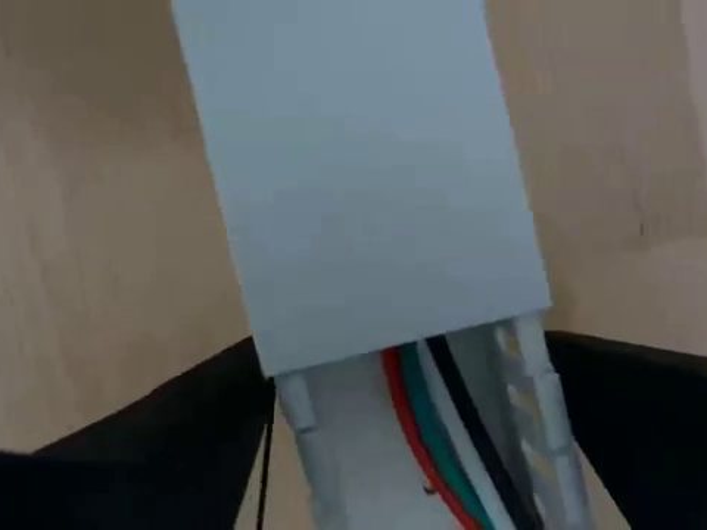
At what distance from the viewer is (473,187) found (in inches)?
2.71

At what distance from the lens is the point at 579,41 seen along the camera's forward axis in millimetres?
128

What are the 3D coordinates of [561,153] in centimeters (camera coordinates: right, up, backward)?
(5.7, 3.0, -12.8)

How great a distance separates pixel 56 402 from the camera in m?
0.131

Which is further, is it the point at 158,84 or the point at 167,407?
the point at 158,84

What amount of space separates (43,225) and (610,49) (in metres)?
0.161

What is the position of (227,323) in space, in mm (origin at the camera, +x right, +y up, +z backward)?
(-34, -16, -130)

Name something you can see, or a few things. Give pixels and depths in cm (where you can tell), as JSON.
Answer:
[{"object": "cables", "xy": [441, 386]}, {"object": "flat white cover", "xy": [361, 175], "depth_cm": 6.9}]

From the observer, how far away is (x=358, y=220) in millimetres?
69

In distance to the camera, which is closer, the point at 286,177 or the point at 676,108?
the point at 286,177

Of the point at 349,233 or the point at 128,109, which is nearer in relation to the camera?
the point at 349,233

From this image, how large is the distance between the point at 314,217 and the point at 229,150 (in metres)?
0.016

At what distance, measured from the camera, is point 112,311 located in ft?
0.427

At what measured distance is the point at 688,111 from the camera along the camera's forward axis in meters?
0.127

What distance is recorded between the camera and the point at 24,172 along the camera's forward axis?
0.130 m

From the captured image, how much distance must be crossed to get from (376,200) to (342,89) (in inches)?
0.66

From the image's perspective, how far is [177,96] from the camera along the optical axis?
129 millimetres

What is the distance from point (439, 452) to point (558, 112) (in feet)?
0.309
